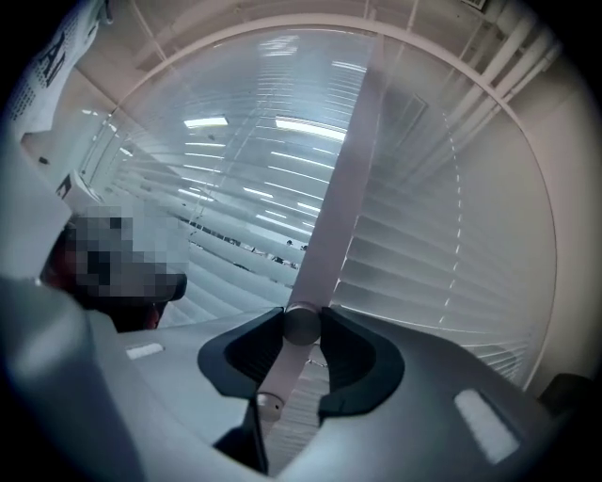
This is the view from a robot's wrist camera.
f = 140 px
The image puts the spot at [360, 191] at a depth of 0.115 m.
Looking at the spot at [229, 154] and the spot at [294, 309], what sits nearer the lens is the spot at [294, 309].
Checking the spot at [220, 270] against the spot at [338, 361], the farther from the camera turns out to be the spot at [220, 270].
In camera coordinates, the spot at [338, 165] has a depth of 0.116 m.
